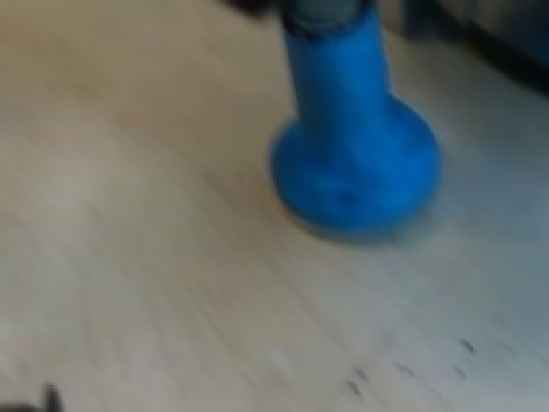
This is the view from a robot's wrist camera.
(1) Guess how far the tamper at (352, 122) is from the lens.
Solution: I'd say 29.7 centimetres.
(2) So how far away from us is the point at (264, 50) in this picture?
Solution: The camera is 37.5 centimetres from the point at (264, 50).
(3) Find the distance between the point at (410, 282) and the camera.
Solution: Approximately 30.7 centimetres.
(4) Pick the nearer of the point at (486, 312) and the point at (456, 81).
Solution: The point at (486, 312), by the look of it.
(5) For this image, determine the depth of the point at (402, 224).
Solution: I'd say 31.7 centimetres.
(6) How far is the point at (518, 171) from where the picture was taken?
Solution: Approximately 32.6 centimetres.
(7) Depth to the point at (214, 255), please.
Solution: It's 32.4 centimetres away.
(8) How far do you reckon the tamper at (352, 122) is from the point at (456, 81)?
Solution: My estimate is 7.1 centimetres.
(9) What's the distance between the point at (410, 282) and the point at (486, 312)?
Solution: About 2.4 centimetres apart.
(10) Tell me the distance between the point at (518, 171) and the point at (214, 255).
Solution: About 9.6 centimetres.
